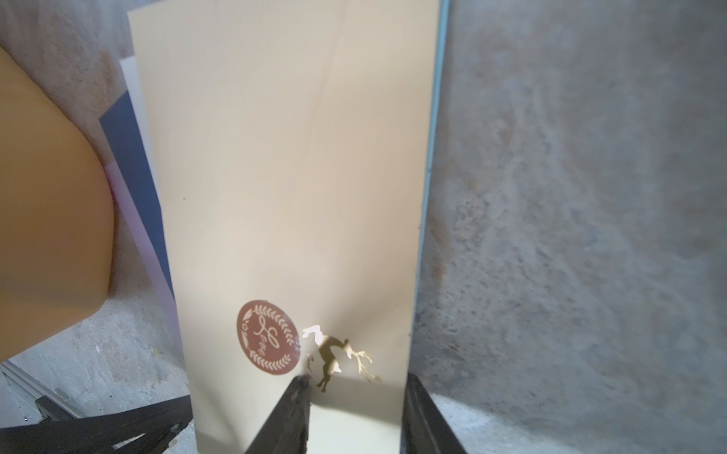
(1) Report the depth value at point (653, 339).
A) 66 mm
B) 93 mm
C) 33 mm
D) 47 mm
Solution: A)
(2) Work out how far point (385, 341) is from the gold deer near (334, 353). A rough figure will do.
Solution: 20 mm
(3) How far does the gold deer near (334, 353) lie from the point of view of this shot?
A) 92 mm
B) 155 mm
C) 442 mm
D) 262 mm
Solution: A)
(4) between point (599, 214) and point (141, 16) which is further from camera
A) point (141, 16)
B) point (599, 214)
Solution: A)
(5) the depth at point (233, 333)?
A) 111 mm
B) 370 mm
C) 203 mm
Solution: A)
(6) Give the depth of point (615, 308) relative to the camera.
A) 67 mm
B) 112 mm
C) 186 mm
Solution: A)
